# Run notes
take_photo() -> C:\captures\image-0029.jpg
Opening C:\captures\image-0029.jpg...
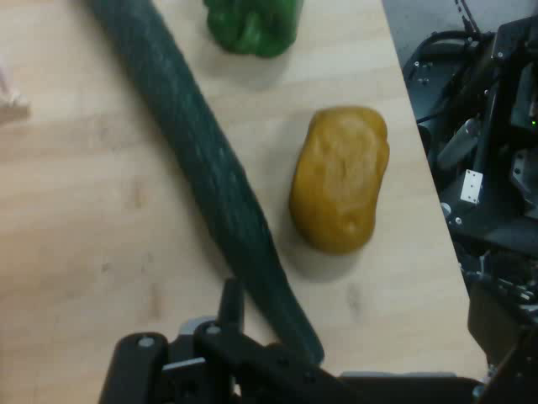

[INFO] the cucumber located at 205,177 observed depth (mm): 305
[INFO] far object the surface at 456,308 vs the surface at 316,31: surface at 316,31
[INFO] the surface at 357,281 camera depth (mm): 326
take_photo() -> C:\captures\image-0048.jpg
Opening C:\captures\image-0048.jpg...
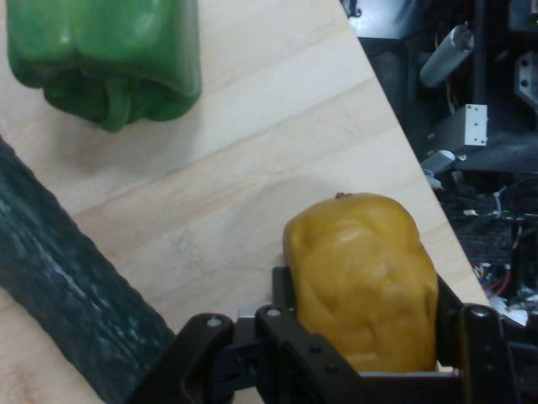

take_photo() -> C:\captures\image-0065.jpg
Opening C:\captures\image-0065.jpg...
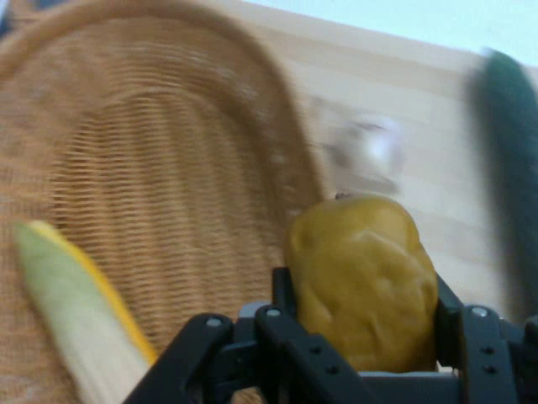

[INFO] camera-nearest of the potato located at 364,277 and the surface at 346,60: potato located at 364,277
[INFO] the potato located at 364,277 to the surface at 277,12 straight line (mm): 331
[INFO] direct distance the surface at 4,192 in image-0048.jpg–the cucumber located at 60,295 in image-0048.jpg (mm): 43
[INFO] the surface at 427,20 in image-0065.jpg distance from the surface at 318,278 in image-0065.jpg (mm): 331
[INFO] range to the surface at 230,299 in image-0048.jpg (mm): 224
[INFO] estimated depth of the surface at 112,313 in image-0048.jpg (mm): 190
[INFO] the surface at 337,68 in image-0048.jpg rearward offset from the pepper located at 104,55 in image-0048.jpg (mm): 65
